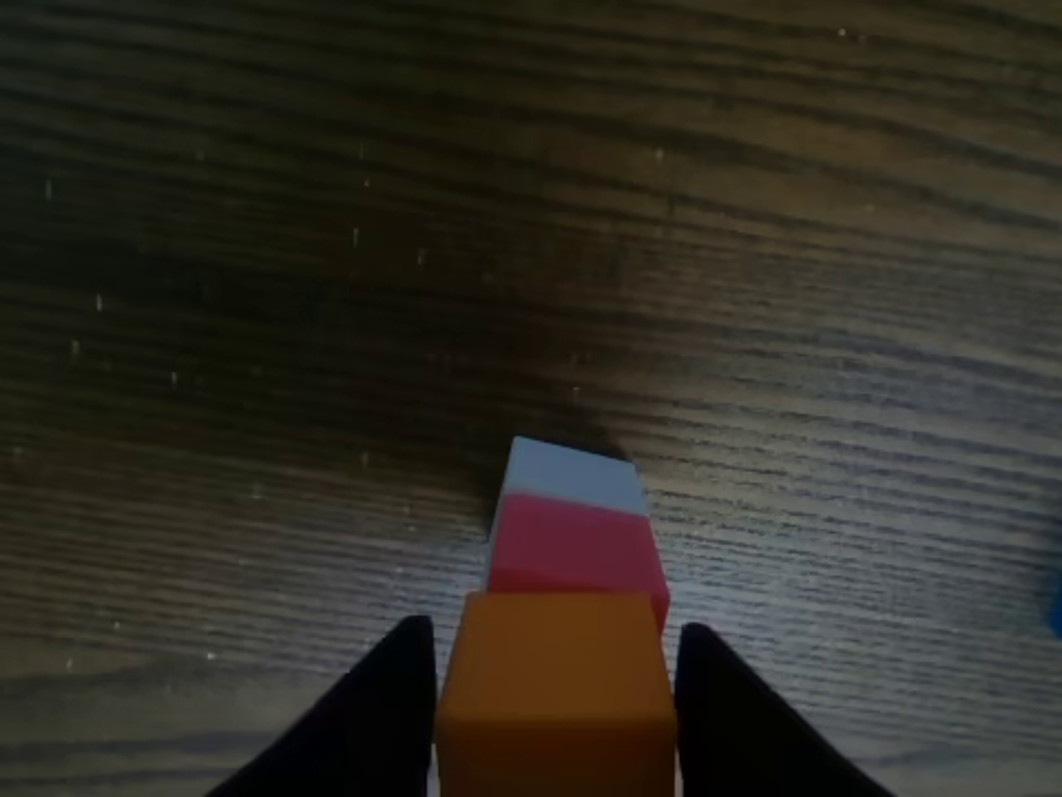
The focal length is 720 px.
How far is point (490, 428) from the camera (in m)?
0.149
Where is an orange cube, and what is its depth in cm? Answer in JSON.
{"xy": [554, 720], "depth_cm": 7.4}
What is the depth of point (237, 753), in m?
0.169
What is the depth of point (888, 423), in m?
0.148
